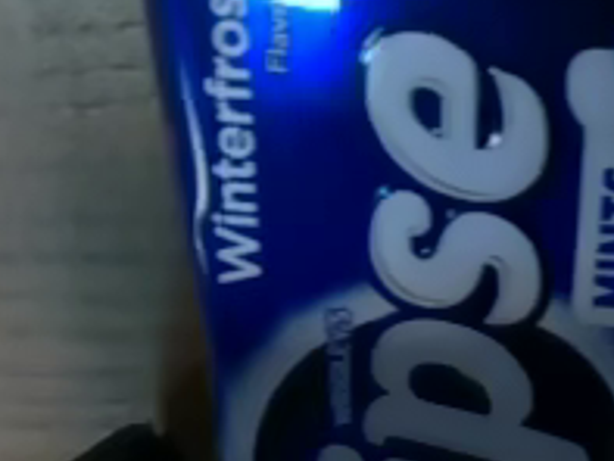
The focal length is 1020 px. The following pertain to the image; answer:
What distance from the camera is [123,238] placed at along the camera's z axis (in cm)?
9.2

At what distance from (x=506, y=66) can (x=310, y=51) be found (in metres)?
0.012

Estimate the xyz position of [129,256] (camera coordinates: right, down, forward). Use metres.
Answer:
(-0.015, 0.002, 0.093)

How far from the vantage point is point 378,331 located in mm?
70

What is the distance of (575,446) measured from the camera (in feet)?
0.231

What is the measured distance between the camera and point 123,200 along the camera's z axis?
91mm

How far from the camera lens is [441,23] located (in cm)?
5.9

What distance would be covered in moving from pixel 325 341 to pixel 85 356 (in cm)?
3.4

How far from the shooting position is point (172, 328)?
0.314ft

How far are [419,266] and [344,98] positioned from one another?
0.012 m

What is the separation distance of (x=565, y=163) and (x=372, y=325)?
0.017 m

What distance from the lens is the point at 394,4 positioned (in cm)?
6.0

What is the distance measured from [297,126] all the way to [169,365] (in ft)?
0.129

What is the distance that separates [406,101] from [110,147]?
0.112 ft

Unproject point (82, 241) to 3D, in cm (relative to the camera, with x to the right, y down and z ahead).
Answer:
(-1.8, 0.1, 9.3)

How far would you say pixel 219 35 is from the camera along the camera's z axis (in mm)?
63

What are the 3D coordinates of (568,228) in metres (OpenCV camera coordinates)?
(0.017, 0.000, 0.063)

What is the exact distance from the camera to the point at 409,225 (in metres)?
0.066
